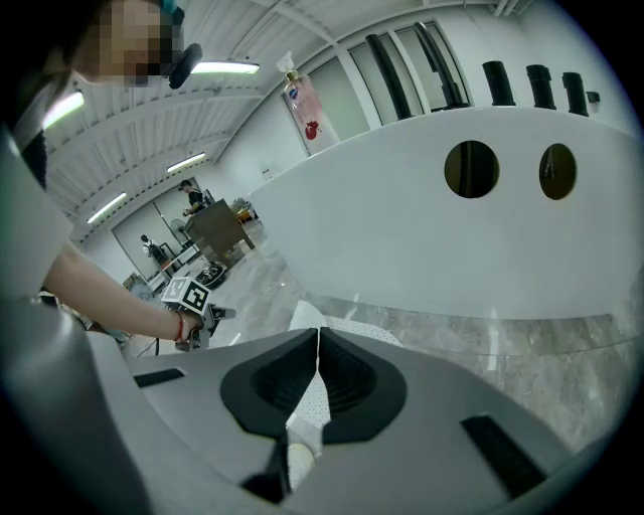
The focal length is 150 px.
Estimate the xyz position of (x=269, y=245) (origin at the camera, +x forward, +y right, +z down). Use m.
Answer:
(1.789, -0.635, -0.110)

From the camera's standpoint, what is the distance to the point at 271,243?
1819 mm

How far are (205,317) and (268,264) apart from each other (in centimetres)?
110.2

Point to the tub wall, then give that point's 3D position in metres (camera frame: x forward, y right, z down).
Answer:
(454, 241), at (0.279, 0.300, -0.029)

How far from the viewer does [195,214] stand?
1.381 m

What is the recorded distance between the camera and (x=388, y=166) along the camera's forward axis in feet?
0.861

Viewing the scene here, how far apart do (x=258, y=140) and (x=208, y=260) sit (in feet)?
11.871

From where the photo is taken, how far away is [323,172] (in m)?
0.343

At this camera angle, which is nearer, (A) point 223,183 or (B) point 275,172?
(B) point 275,172

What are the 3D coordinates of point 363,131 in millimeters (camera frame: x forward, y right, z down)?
(2440, 827, -2425)

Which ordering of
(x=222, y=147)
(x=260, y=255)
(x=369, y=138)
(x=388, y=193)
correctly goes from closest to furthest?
(x=369, y=138) < (x=388, y=193) < (x=260, y=255) < (x=222, y=147)

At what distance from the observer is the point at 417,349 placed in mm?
386

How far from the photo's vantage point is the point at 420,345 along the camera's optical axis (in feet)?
1.283

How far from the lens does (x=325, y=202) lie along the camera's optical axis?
0.398m

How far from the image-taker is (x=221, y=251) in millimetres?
1643

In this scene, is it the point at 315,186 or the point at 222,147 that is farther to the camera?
the point at 222,147

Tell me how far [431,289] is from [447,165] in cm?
33.9

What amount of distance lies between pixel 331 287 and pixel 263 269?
86.6 centimetres

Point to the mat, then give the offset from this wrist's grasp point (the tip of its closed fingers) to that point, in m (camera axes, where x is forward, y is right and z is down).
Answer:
(301,316), offset (0.591, -0.090, 0.242)
